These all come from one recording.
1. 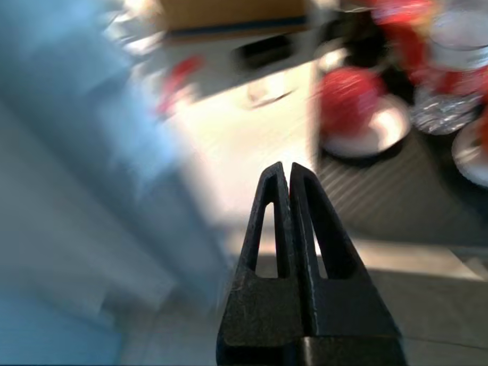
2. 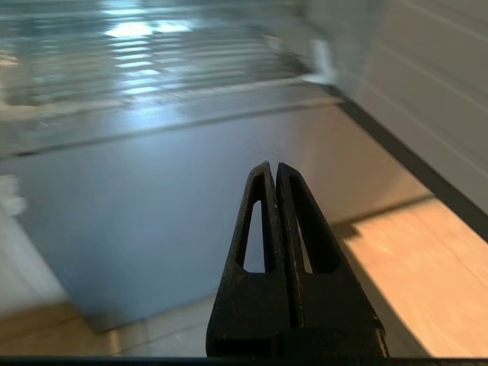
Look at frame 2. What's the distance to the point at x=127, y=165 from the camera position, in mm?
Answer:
629 millimetres.
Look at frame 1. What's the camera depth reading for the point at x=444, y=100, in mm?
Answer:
374 millimetres.
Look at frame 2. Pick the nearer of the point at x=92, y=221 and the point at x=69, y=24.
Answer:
The point at x=69, y=24.
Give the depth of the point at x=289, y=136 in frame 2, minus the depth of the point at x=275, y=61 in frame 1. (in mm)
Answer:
174 millimetres.
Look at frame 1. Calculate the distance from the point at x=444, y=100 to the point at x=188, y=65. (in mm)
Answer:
413 millimetres.
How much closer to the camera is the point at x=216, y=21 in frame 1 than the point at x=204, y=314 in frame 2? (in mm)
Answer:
471 millimetres.
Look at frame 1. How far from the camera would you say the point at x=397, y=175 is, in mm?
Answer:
402 millimetres.
